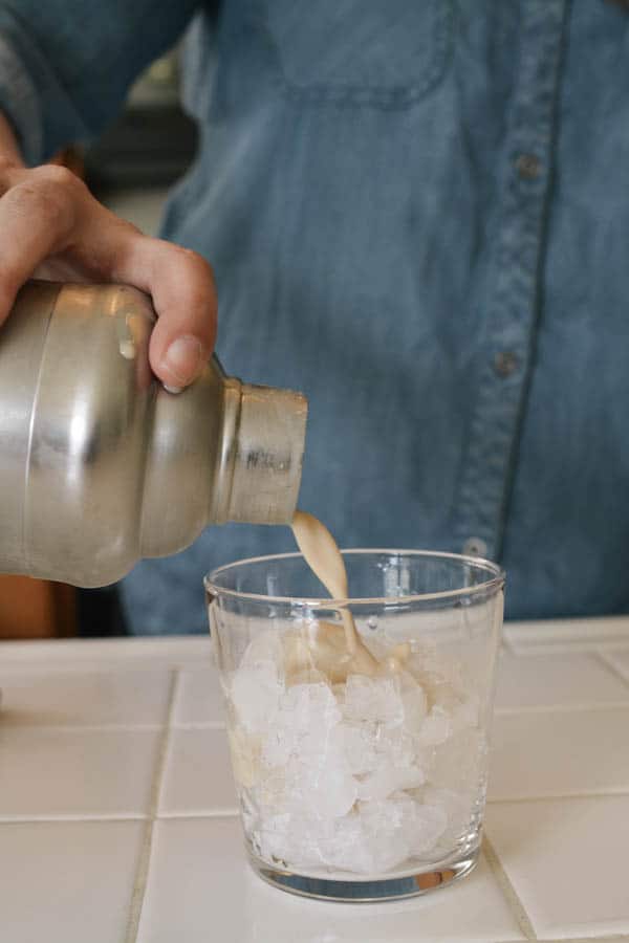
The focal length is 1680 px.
real-world larger the glass rim/the glass base: The glass rim.
gripper opening for the clear glass tumbler: 0.073 m.
